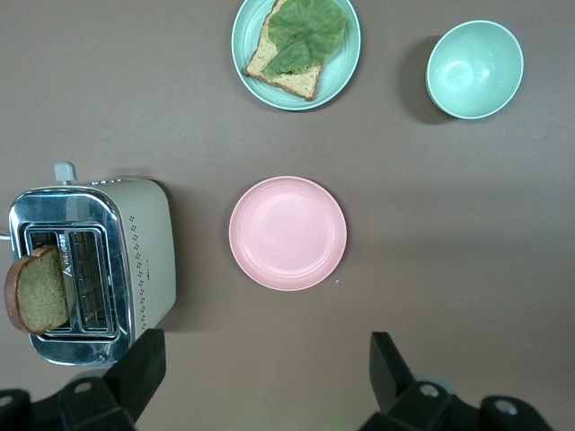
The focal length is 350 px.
The horizontal direction the toaster must move in the image to reach the blue plate located at x=338, y=71 is right.
In the frame, the toaster relative to the pink plate located at x=288, y=233 is on the left.
Toward the pink plate located at x=288, y=233, the blue plate located at x=338, y=71 must move in the image in this vertical direction: down.
the on-screen vertical direction for getting the blue plate located at x=338, y=71 to the toaster is down
